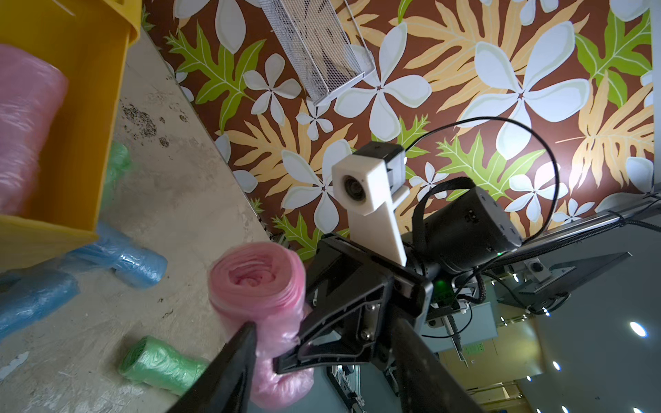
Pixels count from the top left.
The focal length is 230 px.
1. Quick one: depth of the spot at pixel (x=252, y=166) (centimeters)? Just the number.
66.5
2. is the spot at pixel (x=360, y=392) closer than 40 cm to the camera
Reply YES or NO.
NO.
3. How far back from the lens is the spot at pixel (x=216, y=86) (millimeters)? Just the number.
598
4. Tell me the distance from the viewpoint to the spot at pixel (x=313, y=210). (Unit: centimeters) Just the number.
68.9
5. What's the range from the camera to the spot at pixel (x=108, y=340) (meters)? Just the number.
0.262
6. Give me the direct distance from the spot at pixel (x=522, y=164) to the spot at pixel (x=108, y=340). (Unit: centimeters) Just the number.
83.9
